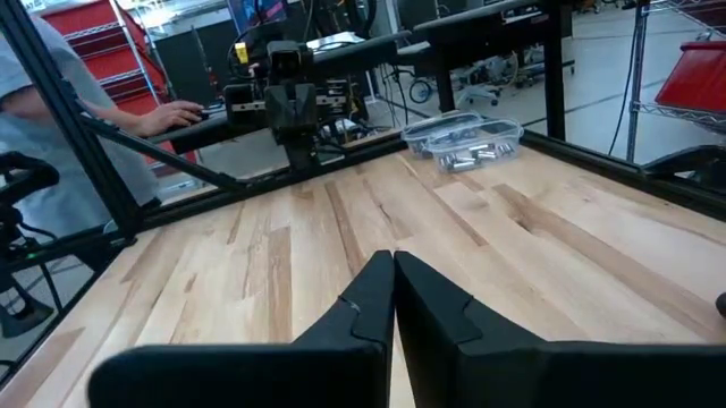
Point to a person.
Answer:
[47, 125]

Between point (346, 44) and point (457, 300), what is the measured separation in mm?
1122

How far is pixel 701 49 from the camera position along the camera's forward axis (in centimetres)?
131.1

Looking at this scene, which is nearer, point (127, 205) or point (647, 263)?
point (647, 263)

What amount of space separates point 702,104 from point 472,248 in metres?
1.416

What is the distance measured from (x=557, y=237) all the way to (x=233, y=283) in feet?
1.231

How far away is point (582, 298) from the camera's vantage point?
293 mm

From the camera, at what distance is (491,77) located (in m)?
3.666

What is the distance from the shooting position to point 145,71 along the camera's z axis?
3.197m

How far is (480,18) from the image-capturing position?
1194mm

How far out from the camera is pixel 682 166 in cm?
38.6

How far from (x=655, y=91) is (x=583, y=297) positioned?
5.671ft

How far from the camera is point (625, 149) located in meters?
1.534

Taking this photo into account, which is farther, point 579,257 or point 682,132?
point 682,132

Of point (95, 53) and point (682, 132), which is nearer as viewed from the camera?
point (682, 132)

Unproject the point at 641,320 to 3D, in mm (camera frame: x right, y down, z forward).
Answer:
(202, 83, 261)

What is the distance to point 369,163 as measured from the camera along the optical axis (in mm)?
736

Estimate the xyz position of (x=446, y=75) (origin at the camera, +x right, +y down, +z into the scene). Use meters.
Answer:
(0.315, -0.470, 1.340)
